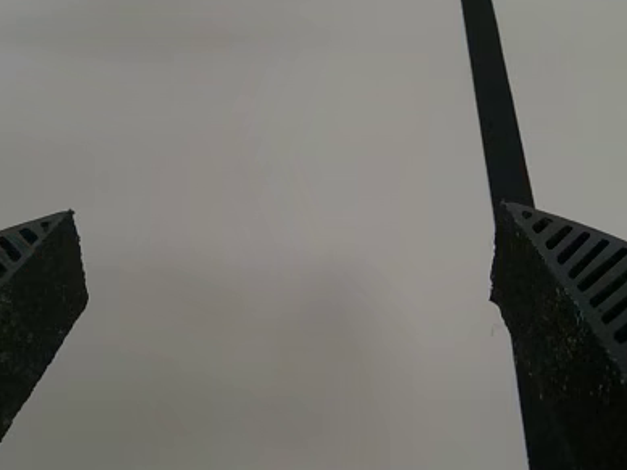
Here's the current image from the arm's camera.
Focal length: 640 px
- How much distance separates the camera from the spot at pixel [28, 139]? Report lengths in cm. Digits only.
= 40.9
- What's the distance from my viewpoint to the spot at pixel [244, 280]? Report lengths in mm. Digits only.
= 339
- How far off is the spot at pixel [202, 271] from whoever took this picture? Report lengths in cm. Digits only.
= 34.3
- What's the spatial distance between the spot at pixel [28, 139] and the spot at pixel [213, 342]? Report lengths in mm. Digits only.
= 200
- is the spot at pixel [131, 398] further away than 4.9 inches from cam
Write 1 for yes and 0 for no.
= 1
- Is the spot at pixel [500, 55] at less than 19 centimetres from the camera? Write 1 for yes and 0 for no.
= 0
